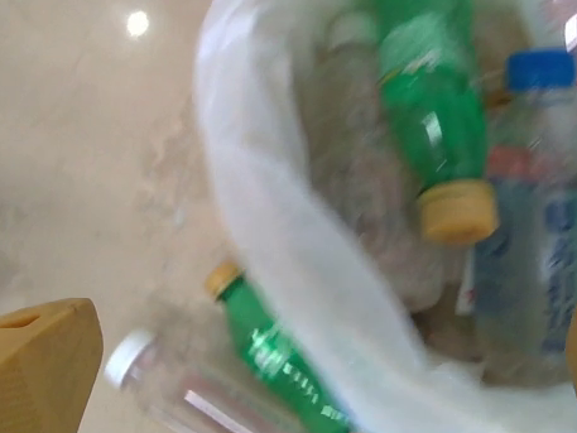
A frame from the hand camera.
Input: With pixel x increasing to the right, is the tan cap @ <458, 212>'s x-coordinate minus the image centre's x positive or negative? Answer in JSON.
Output: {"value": "positive"}
Input: After rotating the image 180 degrees, would the blue cap @ <542, 71> be shown higher than the tan cap @ <458, 212>? Answer in JSON.
Output: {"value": "no"}
Input: Which edge of the image, right or left, is the gripper closer to than the tan cap @ <458, 212> is? Answer in JSON.
Output: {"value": "left"}
